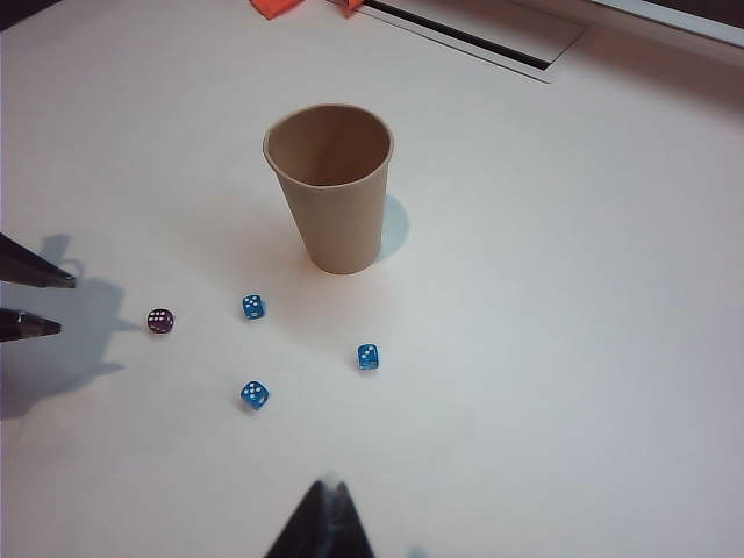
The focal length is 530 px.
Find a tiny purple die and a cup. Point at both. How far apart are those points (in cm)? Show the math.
Tiny purple die: pixel (158, 319), depth ≈ 33.8 cm
Cup: pixel (329, 151), depth ≈ 35.2 cm
Difference in the image plane ≈ 15.4 cm
Depth difference = 35.2 - 33.8 = 1.4 cm
Straight-line distance = √(difference in the image plane² + depth difference²) = √(15.4² + 1.4²) = 15.5 cm
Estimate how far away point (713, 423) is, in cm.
29.4
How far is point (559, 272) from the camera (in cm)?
35.9
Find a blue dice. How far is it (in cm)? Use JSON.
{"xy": [254, 394], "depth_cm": 30.5}
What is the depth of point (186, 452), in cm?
29.9
